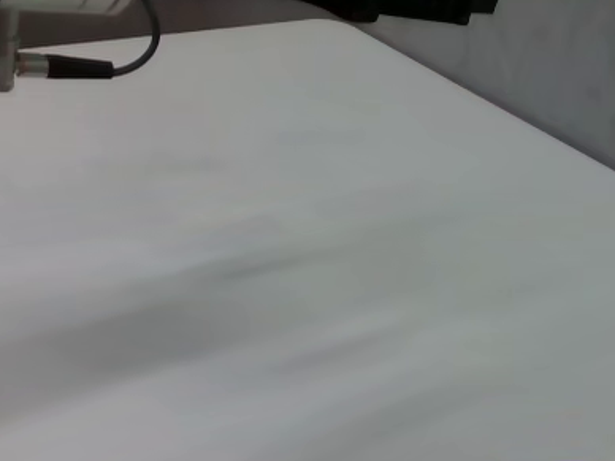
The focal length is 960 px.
Ranking the surface at (287, 358) and the surface at (523, 236) by distance from the camera, which comes out farther?
Options: the surface at (523, 236) | the surface at (287, 358)
the surface at (523, 236)
Is the surface at (249, 151) further back in the scene than the surface at (422, 341)?
Options: Yes | No
Yes
Not the pixel distance, the real one: how far is the surface at (249, 151) from the surface at (287, 358)?
Options: 3.8 centimeters | 21.4 centimeters | 12.0 centimeters | 6.7 centimeters
21.4 centimeters
Can you tell how far the surface at (235, 246) is from the camera?
Options: 55.3 centimeters | 38.3 centimeters | 79.7 centimeters
55.3 centimeters
Can you tell how far the surface at (417, 209) is from the camera?
Options: 134.5 centimeters | 61.9 centimeters
61.9 centimeters
